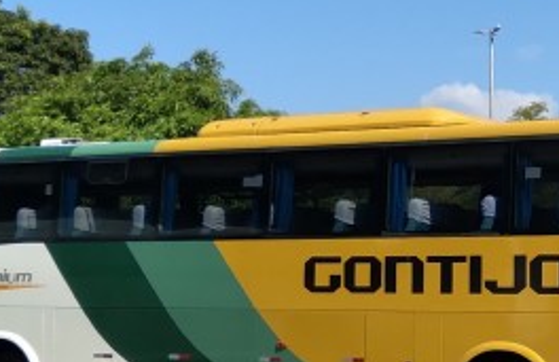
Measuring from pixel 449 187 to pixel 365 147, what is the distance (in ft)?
3.67

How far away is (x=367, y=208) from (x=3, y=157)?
213 inches

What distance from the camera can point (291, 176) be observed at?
50.9ft

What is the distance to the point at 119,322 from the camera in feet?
55.0

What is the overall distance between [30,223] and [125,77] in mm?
22874

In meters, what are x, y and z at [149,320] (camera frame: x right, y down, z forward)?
(-1.55, 1.68, 16.49)

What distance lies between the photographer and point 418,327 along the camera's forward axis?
14572mm

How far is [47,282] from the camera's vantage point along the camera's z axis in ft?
56.9

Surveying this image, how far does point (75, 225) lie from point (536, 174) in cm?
616

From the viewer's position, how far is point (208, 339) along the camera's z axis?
631 inches

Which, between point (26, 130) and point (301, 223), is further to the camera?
point (26, 130)

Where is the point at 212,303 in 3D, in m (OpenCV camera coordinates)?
(-0.77, 1.44, 15.97)

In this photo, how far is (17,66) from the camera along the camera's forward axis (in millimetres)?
53237

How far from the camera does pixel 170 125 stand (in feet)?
125

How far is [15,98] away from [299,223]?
34.8 metres

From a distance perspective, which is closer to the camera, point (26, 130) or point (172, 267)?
point (172, 267)

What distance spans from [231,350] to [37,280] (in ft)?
10.0

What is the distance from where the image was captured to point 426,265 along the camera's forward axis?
14.5 meters

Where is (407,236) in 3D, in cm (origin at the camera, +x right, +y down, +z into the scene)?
(140, 60, 1465)

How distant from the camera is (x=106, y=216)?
16.9m

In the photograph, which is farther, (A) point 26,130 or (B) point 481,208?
(A) point 26,130
